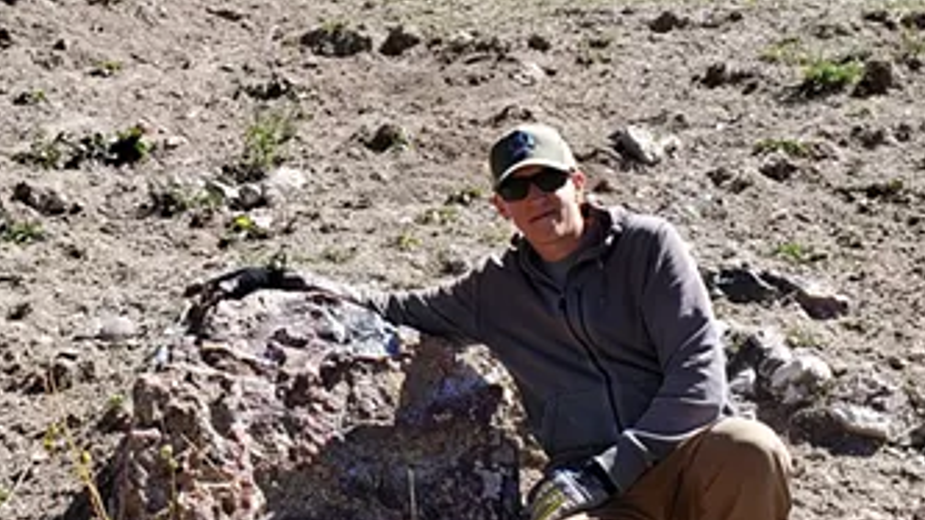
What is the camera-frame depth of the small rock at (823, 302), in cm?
563.3
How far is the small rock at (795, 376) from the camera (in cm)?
507.8
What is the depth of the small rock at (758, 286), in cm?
573.4
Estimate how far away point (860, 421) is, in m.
4.930
